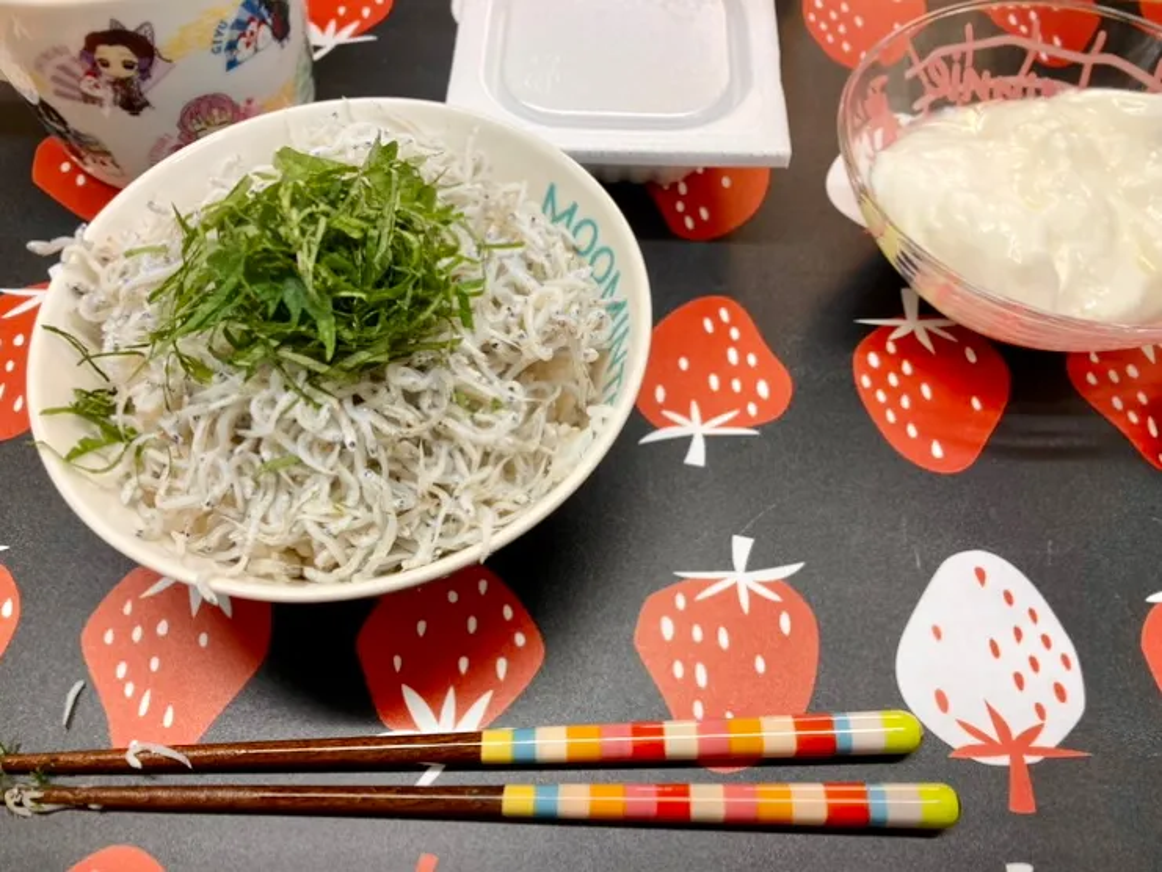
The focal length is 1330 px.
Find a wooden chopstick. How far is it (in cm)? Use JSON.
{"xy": [557, 800], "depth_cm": 30.2}
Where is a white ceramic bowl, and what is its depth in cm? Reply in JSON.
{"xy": [253, 151], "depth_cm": 35.1}
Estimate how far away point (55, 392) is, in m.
0.311
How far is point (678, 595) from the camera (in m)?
0.338
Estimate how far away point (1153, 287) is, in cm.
35.0
